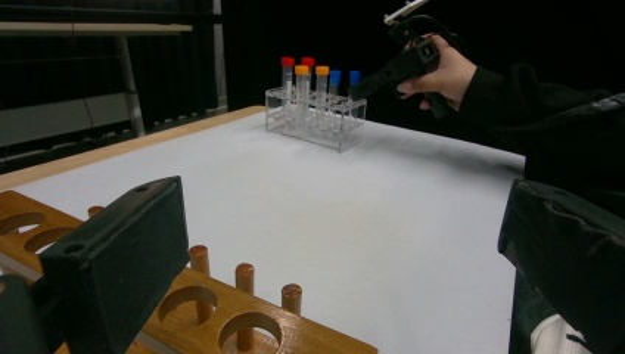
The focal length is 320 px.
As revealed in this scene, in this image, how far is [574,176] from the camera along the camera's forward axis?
1.333ft

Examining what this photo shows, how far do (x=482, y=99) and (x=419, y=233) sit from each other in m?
0.224

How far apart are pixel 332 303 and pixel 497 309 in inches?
5.04

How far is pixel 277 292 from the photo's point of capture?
250mm

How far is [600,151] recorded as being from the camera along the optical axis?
0.377m

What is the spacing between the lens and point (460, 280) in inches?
10.64

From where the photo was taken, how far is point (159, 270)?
0.076 meters

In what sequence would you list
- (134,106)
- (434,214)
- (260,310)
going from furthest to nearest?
(134,106) → (434,214) → (260,310)

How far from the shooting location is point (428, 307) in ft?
0.798

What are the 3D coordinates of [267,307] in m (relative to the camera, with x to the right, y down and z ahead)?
(-0.019, 0.054, 0.133)

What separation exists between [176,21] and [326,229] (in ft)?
4.224

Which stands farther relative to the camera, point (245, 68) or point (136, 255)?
point (245, 68)

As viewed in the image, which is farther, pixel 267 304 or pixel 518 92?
pixel 518 92

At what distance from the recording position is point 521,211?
0.080 metres

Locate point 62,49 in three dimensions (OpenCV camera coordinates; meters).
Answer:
(-1.338, -0.687, 1.700)

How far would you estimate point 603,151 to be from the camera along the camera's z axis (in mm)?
376

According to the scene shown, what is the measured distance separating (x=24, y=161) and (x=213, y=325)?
2192 millimetres

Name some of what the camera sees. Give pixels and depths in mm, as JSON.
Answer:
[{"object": "wooden rack", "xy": [221, 325], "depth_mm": 123}]
